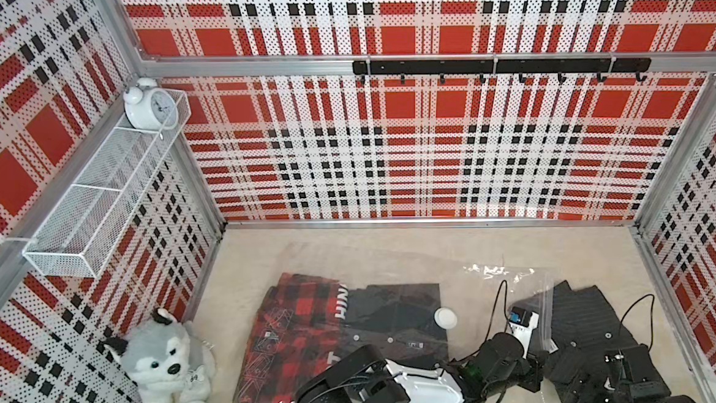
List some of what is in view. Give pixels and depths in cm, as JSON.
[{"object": "grey white husky plush", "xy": [169, 366], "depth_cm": 78.4}, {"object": "white wire mesh shelf", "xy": [76, 239], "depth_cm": 69.3}, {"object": "white alarm clock on shelf", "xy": [147, 105], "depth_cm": 81.0}]
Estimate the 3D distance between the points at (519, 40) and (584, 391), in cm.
68.2
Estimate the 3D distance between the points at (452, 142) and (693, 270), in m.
0.654
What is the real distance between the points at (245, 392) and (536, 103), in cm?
88.0
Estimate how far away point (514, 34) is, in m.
0.892
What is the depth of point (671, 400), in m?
0.602
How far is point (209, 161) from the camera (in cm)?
111.4
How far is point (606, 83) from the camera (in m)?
0.982
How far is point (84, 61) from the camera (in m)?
0.783
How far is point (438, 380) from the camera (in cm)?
66.1
